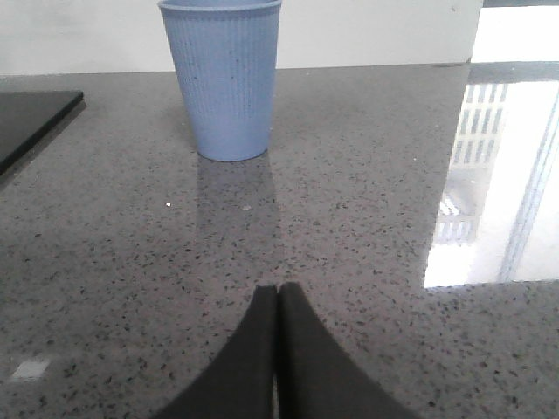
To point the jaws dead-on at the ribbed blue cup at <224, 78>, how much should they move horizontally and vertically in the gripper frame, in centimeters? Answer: Left 3.5 centimeters / up 4.8 centimeters
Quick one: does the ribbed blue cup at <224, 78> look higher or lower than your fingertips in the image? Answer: Higher
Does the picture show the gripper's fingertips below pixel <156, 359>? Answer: No
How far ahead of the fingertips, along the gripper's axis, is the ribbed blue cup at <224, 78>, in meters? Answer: Approx. 0.184 meters
